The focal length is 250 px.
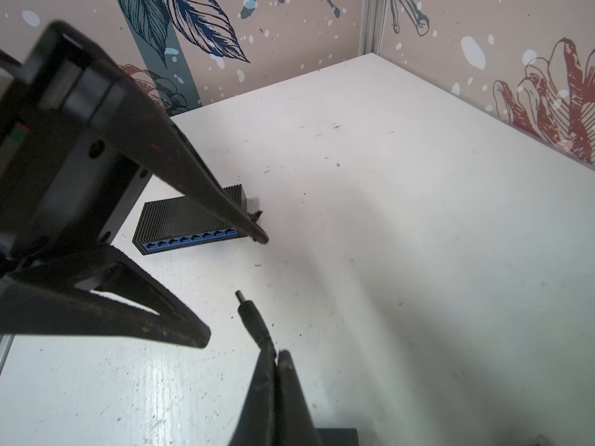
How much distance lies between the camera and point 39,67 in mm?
75

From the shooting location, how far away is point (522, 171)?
0.345 metres

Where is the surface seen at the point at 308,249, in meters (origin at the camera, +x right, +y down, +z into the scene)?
(0.011, 0.028, 0.297)

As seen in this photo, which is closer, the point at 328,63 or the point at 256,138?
the point at 256,138

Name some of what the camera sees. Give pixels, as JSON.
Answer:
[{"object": "switch", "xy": [185, 228]}, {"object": "plug", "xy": [247, 312]}]

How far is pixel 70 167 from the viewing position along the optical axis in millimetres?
81

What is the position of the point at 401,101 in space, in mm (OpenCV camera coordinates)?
(189, -210, 477)

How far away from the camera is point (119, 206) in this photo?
0.124 meters

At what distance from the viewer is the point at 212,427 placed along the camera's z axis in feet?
0.657

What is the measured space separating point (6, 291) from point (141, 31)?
598mm

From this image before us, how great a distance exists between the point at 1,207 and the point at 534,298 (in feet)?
1.189

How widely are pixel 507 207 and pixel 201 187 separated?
35.3 centimetres

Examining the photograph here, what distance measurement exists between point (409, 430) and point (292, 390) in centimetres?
17.8

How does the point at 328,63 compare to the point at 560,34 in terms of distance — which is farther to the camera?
the point at 328,63

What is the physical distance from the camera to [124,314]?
0.307 feet

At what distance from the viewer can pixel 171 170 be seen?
3.59 inches

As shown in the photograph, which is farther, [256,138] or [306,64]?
[306,64]

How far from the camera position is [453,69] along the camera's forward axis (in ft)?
1.647
